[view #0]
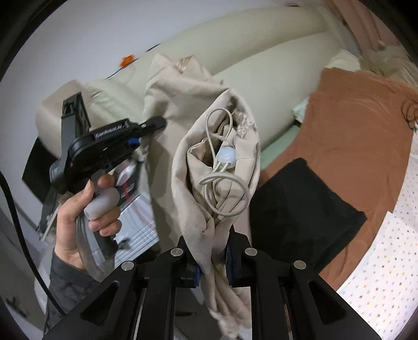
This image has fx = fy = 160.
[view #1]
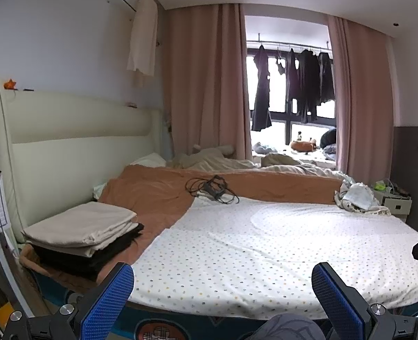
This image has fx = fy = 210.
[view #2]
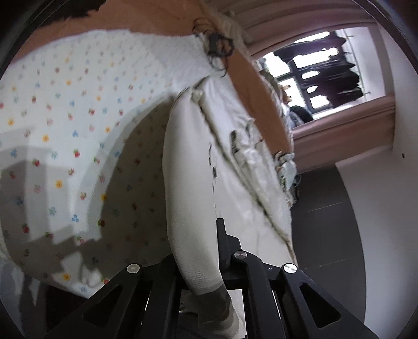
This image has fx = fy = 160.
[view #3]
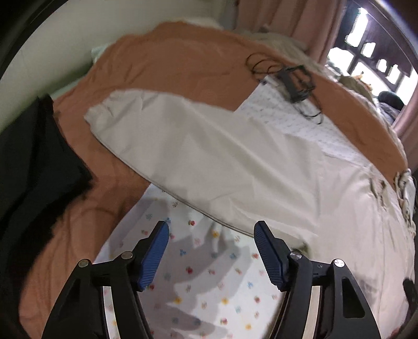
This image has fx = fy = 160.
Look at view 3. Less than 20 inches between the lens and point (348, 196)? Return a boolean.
True
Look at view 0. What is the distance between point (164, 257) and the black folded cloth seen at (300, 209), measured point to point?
Around 11.6 inches.
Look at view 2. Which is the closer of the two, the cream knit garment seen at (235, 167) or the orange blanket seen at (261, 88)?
The cream knit garment sits closer.
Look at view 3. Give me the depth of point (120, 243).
5.1 inches, roughly.
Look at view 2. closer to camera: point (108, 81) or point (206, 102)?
It's point (108, 81).
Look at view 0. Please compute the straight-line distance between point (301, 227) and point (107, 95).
Close to 24.6 inches.
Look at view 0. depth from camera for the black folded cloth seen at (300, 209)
Roughly 11.2 inches from the viewpoint.
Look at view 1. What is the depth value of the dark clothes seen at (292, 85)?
87.8 inches or so.
